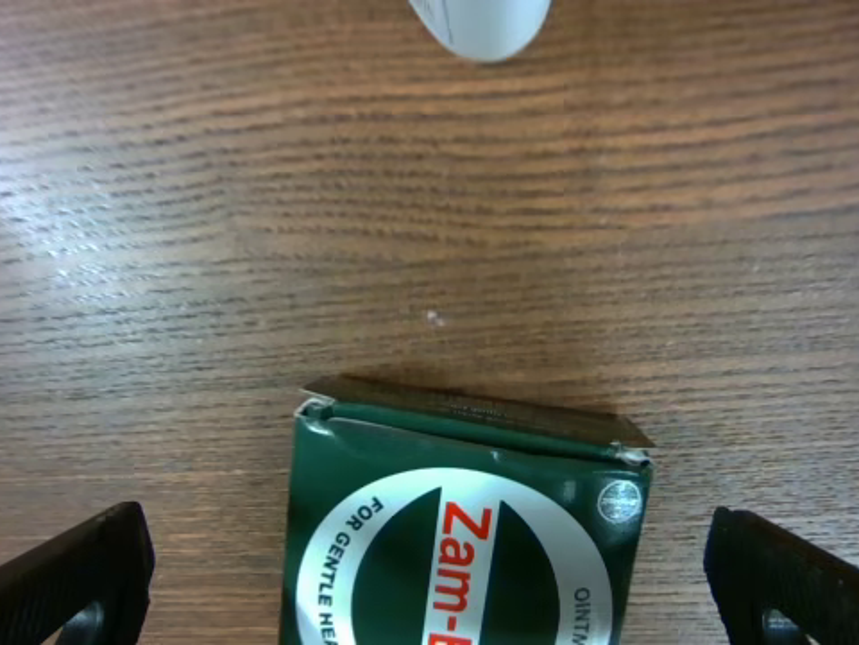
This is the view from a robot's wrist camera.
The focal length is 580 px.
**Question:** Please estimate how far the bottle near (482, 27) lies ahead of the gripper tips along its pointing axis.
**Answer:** ~5.2 centimeters

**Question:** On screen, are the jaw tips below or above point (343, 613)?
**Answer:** Above

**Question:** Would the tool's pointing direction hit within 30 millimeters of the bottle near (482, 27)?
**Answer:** No

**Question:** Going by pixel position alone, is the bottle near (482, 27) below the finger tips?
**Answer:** No

